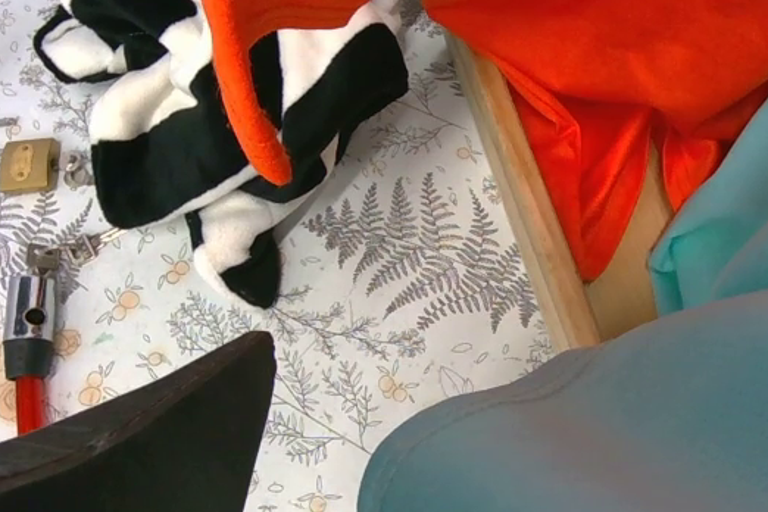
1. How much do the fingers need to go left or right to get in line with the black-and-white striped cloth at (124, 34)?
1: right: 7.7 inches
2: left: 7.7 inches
2
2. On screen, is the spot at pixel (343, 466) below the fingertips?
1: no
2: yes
2
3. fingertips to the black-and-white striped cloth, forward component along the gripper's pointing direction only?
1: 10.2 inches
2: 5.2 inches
1
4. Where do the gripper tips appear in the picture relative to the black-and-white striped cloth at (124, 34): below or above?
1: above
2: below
2
